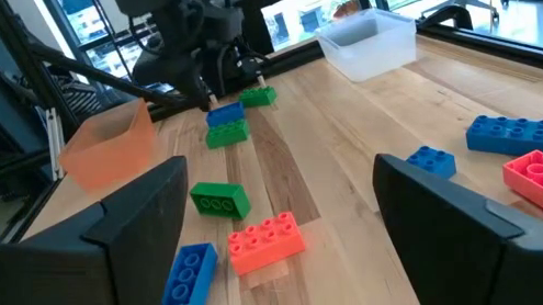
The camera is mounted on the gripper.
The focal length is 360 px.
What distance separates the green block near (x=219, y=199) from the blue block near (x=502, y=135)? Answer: About 28.1 centimeters
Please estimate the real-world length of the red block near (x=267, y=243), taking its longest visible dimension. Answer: About 6.4 centimeters
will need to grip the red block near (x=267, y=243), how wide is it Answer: About 3.3 centimeters
